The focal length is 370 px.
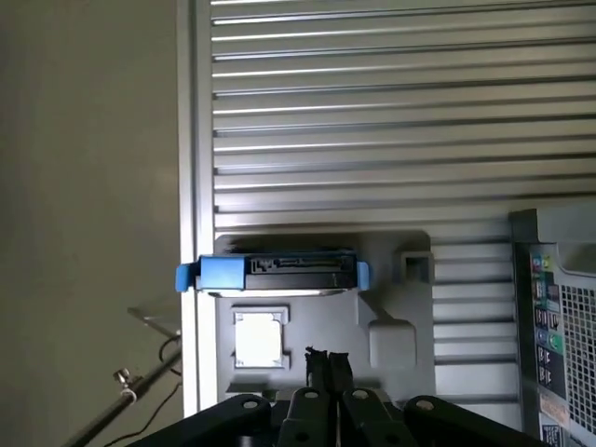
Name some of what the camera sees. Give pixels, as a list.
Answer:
- grey holder [392,307]

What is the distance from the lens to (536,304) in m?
0.336

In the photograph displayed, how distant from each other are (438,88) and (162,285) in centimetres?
109.8

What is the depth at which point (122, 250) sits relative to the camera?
49.18 inches

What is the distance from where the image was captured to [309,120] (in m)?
0.380

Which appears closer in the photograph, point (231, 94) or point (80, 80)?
point (231, 94)

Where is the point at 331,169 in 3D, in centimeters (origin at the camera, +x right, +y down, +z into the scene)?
(3.6, -6.0, 37.7)

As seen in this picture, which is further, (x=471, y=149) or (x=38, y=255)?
(x=38, y=255)

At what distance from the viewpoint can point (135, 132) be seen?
126.7 cm

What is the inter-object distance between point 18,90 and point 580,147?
164.6cm

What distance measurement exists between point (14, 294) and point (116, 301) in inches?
14.69

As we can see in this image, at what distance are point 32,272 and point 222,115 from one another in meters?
1.249

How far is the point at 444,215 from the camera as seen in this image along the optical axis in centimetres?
37.0

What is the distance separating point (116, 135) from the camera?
1272 millimetres

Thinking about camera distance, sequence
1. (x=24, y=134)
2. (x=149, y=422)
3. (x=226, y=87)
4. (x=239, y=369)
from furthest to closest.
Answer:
1. (x=24, y=134)
2. (x=149, y=422)
3. (x=226, y=87)
4. (x=239, y=369)

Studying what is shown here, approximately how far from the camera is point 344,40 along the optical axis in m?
0.382

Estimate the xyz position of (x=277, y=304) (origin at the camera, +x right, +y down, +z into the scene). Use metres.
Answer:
(-0.019, 0.076, 0.364)

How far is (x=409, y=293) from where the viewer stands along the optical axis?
0.363 metres
